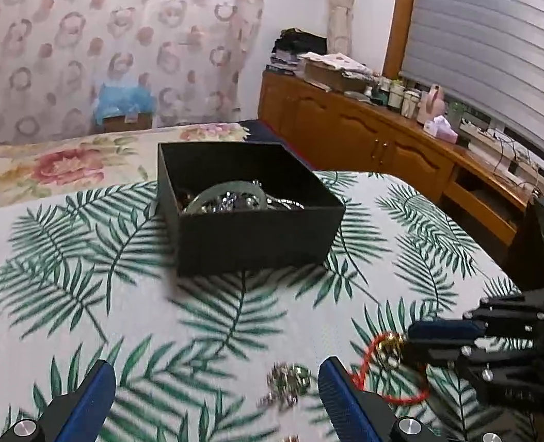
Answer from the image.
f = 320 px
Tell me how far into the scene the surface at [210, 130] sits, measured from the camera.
137.4 cm
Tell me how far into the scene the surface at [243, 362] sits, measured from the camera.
17.4 cm
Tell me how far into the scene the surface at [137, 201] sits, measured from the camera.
29.1 cm
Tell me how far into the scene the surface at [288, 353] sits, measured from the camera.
18.6 cm
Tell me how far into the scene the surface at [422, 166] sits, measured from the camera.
130.9 cm
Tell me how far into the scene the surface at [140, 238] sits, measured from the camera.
24.7 cm
